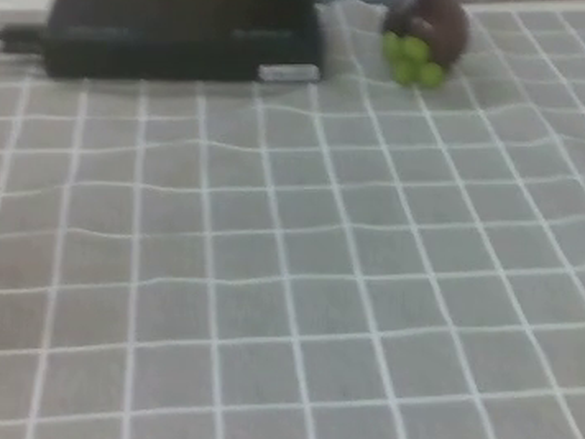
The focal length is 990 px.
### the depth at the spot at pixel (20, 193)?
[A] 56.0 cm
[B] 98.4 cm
[A] 56.0 cm

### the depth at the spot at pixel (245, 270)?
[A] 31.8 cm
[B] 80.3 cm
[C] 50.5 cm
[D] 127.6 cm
[C] 50.5 cm

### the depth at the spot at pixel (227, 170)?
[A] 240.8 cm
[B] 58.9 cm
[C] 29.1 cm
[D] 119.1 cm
[B] 58.9 cm

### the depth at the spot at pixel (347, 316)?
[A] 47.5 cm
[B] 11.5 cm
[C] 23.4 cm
[A] 47.5 cm

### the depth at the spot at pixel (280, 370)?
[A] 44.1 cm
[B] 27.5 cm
[A] 44.1 cm

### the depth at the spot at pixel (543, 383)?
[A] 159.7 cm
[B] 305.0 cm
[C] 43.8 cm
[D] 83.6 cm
[C] 43.8 cm

